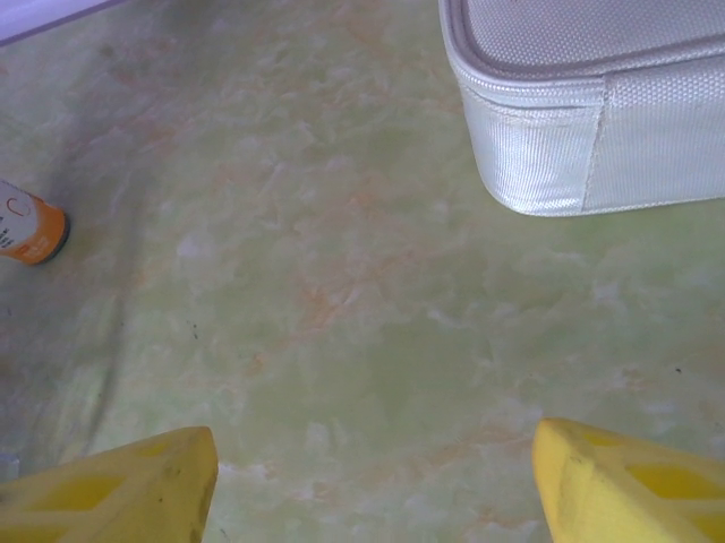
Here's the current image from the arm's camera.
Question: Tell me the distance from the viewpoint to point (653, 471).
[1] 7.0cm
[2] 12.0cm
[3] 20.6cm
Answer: [1] 7.0cm

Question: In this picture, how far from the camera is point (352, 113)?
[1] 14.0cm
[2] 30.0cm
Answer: [2] 30.0cm

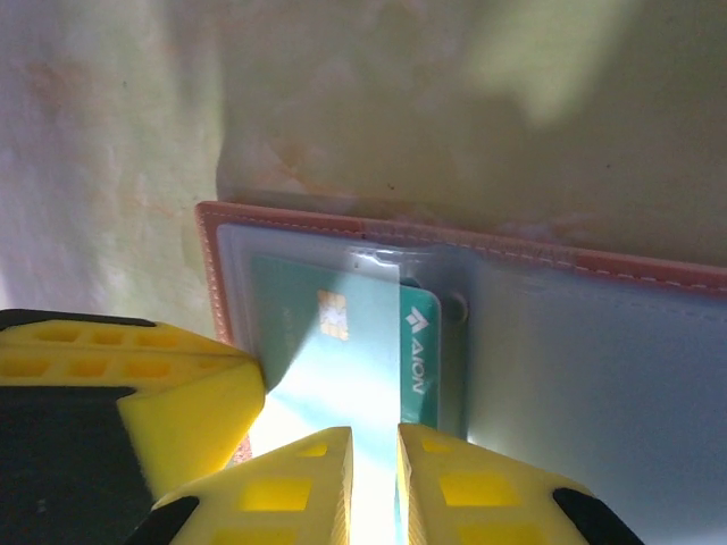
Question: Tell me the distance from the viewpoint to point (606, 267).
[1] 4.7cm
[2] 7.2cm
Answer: [2] 7.2cm

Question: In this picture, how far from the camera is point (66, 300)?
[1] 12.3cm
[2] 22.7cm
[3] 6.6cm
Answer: [2] 22.7cm

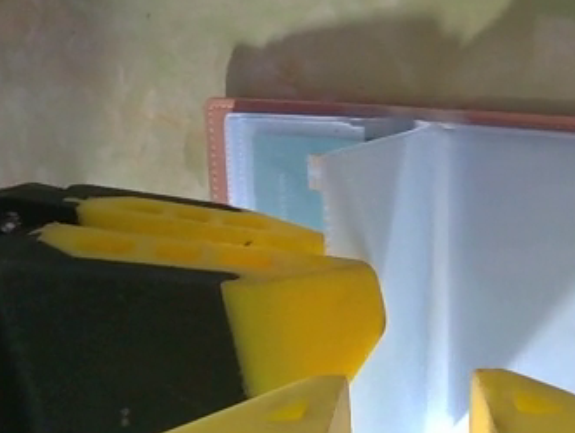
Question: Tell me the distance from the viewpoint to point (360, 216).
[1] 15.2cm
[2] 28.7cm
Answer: [1] 15.2cm

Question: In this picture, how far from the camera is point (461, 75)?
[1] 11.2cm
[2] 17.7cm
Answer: [2] 17.7cm

